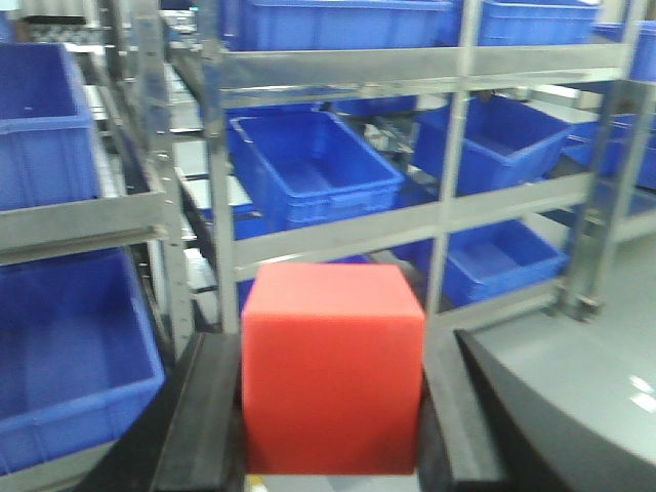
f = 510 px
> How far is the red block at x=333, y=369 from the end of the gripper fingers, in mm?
16
